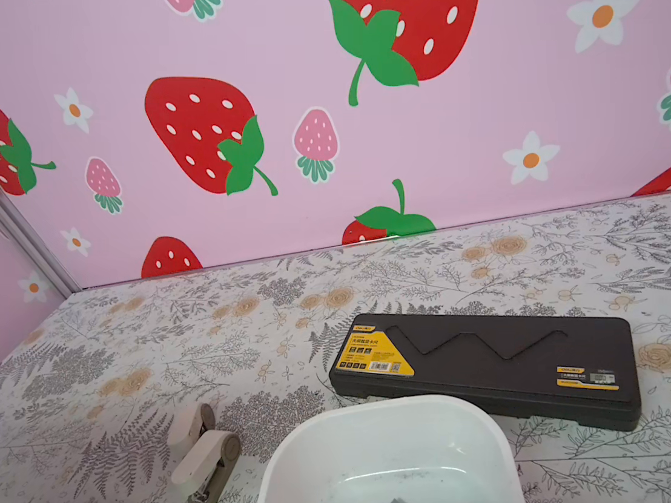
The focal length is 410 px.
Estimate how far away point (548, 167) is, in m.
0.520
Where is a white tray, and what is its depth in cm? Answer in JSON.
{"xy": [422, 451], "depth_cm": 30.6}
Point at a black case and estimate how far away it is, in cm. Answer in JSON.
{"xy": [522, 365], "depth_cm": 33.0}
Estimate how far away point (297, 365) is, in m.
0.460
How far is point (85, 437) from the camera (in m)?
0.489
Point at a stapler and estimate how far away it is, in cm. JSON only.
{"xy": [208, 448], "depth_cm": 36.4}
